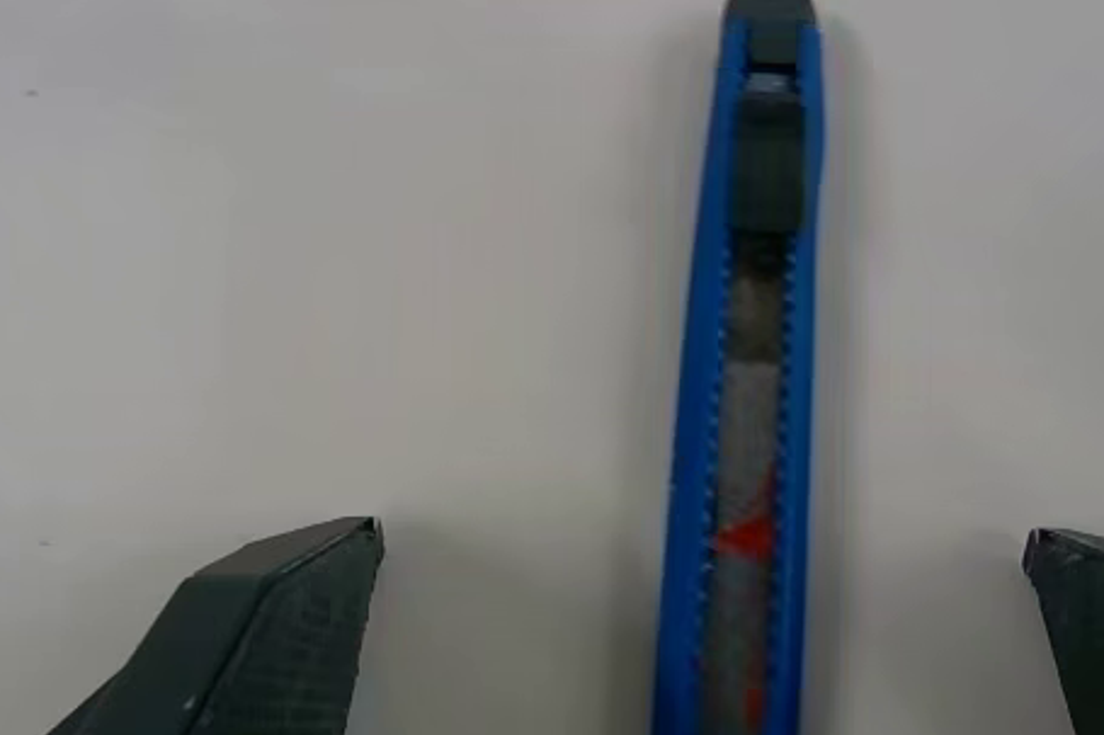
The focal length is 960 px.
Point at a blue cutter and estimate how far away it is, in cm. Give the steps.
Pixel: (729, 639)
Edge pixels: (674, 455), (805, 462)
Apparent span = sqrt((805 - 674)^2 + (462 - 455)^2) = 131 px
Actual span: about 1.4 cm
Distance = focal length * actual span / apparent span = 960 * 1.4 / 131 = 10.3 cm
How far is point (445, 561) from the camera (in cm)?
10.6
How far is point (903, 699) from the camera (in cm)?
10.0
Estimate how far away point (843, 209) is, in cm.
12.1
